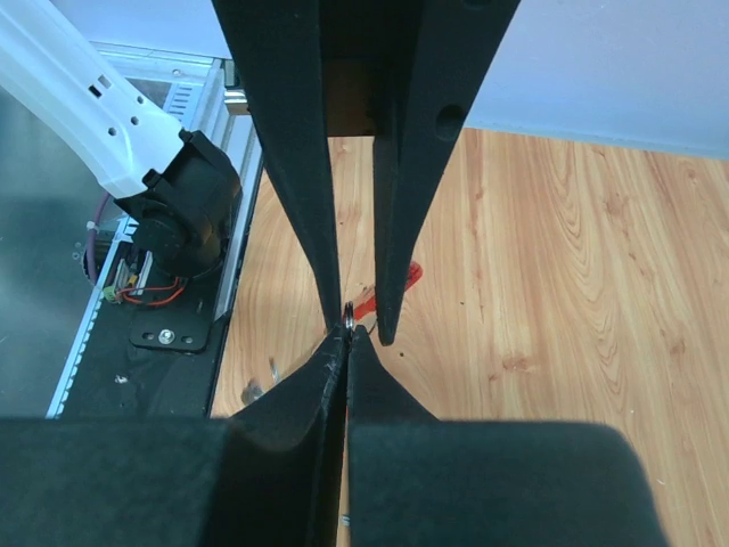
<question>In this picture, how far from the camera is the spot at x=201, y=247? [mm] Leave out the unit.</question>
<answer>422</answer>
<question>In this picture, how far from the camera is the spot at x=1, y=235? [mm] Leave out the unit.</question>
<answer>490</answer>
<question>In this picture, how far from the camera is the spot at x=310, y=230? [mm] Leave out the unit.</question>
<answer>138</answer>
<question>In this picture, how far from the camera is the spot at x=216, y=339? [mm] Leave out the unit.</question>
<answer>464</answer>
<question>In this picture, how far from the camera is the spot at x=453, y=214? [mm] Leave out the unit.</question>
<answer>567</answer>
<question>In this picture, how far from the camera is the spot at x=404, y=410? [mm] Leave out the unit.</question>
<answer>82</answer>
